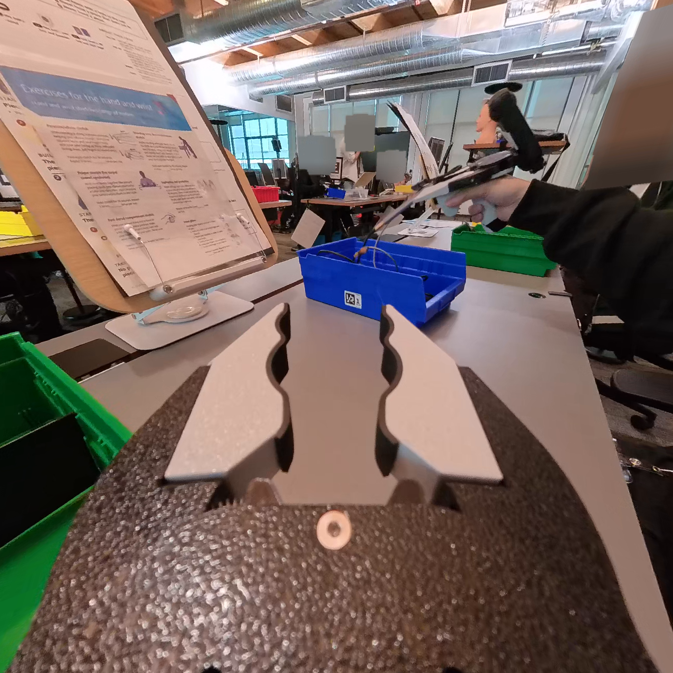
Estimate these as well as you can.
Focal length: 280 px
Please compare the point at (623, 388) and the point at (546, 46) and say which is nearer to the camera.
Answer:
The point at (623, 388) sits closer.
Please compare the point at (99, 185) and the point at (382, 267) and say which is nearer to the camera.
Answer:
The point at (99, 185) sits closer.
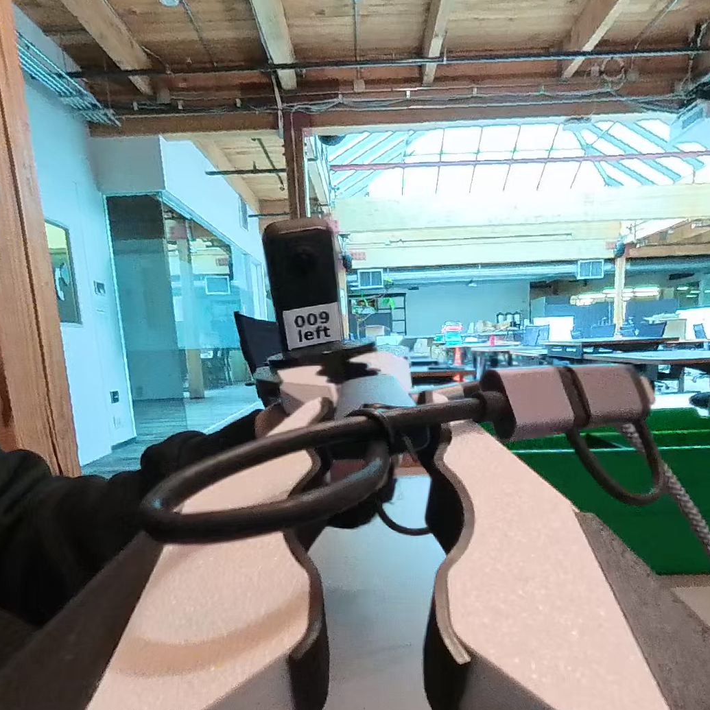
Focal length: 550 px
Please compare the point at (268, 558) and the point at (304, 4) and say which is nearer to the camera.
Answer:
The point at (268, 558) sits closer.
Please compare the point at (7, 274) and the point at (150, 618) and say which is nearer to the camera.
Answer:
The point at (150, 618) sits closer.
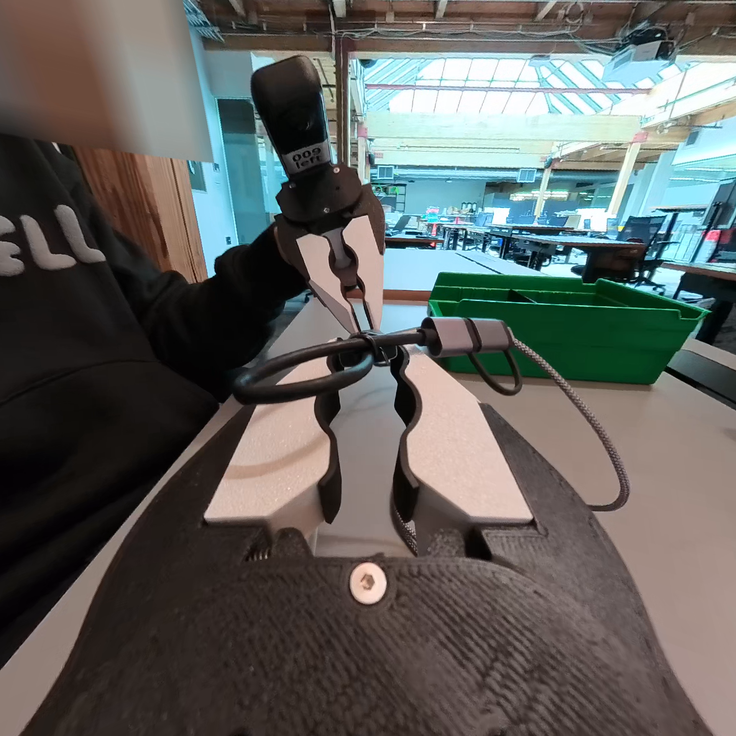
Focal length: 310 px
Please compare the point at (615, 399) and the point at (192, 506) and say which is nearer to the camera.
Answer:
The point at (192, 506) sits closer.
Please compare the point at (552, 386) and the point at (730, 22) and say which is nearer to the camera.
Answer:
The point at (552, 386) sits closer.
